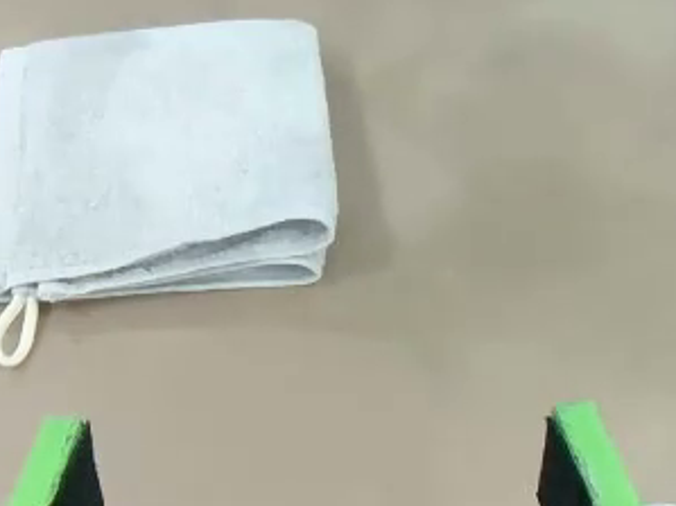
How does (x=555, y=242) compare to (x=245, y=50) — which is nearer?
(x=555, y=242)

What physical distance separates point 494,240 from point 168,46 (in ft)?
0.747

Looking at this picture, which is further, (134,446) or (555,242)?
(555,242)

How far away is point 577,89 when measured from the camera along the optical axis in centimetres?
47.7

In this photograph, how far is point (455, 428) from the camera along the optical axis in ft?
1.165

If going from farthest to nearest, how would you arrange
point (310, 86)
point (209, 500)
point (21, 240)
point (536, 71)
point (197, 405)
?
point (536, 71) → point (310, 86) → point (21, 240) → point (197, 405) → point (209, 500)

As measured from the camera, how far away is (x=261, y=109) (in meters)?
0.453

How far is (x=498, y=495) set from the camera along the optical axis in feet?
1.107

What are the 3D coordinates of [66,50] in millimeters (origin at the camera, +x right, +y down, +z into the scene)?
(-168, -124, 479)

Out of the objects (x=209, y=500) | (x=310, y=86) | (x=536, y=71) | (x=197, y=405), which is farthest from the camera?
(x=536, y=71)

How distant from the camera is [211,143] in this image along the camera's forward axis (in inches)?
17.42

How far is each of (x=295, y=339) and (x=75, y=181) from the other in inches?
5.94

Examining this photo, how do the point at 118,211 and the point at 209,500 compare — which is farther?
the point at 118,211

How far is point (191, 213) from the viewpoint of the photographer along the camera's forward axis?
413mm

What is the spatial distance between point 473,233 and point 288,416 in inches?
5.32

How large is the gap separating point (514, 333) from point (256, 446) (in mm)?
131

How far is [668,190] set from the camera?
0.434 metres

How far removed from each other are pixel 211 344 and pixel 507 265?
15.0 centimetres

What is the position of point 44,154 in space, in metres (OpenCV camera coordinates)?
(-0.163, -0.054, 0.434)

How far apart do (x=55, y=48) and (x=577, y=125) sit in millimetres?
321

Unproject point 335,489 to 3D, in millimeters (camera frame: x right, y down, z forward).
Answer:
(-1, 100, 338)

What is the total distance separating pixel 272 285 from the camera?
0.396 m

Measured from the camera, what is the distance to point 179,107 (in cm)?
45.6
